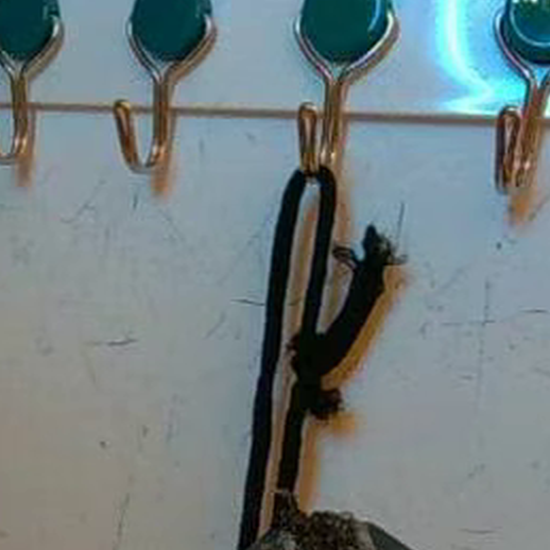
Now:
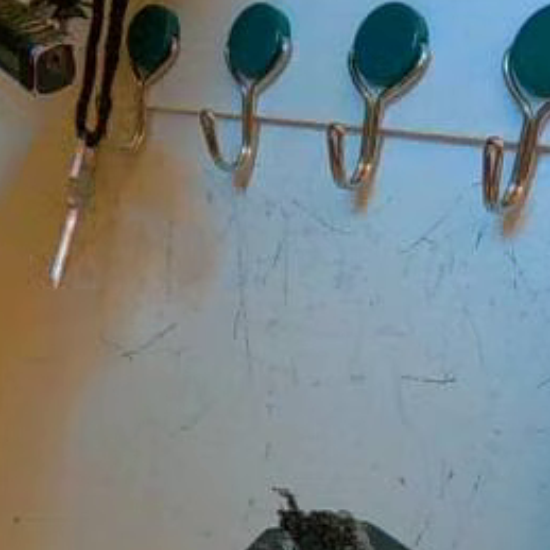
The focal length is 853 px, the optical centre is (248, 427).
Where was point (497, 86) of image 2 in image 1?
[126, 53]
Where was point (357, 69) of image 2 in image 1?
out of view
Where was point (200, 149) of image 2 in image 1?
out of view
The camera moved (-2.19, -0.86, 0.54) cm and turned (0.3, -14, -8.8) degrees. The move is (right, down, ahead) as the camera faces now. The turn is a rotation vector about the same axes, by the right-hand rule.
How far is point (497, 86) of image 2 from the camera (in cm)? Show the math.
Same point in image 1: (126, 53)
Lens distortion: small
Corrected for the turn = (126, 53) rotated by (-0.3, 14, 8.8) degrees = (393, 59)
Parallax in x = 393 - 497 = -104 px
Pixels from centre = 393 - 248 = 145 px
Depth = (focal length · move right - pixels from centre · move ahead) / parallax = (853 · (-2.19) - 145 · 0.54) / (-104) = (-1868.07 - 78.3) / (-104) = -1946.37 / (-104) = 18.7 cm
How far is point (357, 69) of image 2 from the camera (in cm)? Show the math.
Same point in image 1: out of view, so can't triangulate
Estimated depth ≈ 21.2 cm
